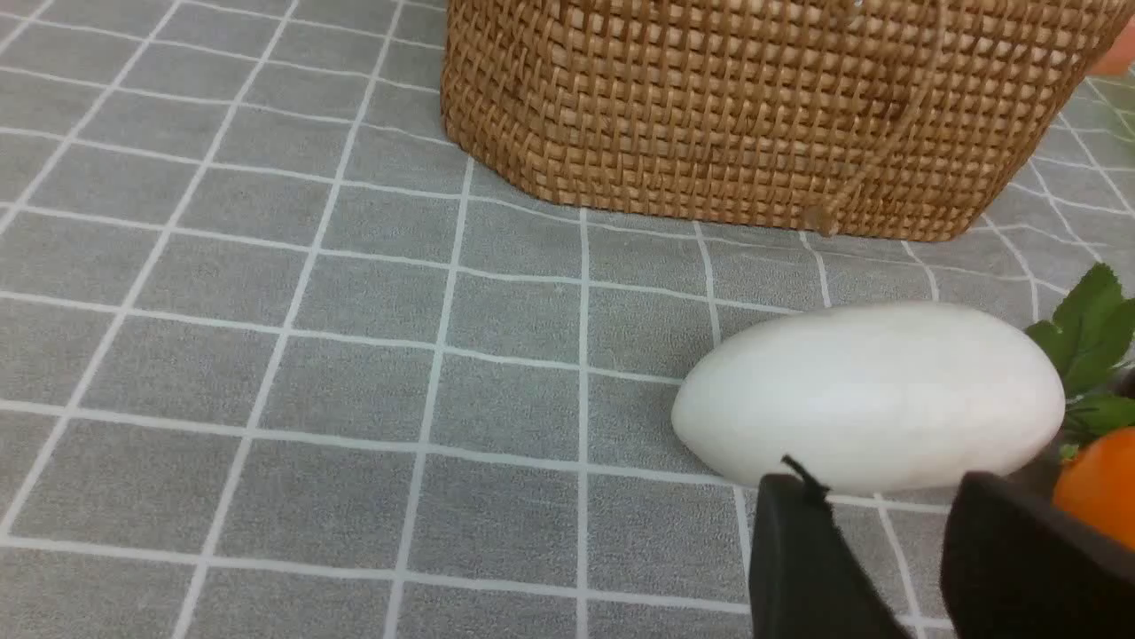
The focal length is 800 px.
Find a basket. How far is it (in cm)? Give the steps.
Location: (841, 116)
Endpoints: (443, 120), (1050, 120)
Size in the image = 1050 - 443 = 607 px
Physical size: about 23.0 cm
Depth = focal length * physical size / size in the image = 800 * 23.0 / 607 = 30.3 cm
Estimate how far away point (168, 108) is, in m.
0.303
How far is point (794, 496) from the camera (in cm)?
10.4
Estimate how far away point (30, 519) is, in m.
0.185
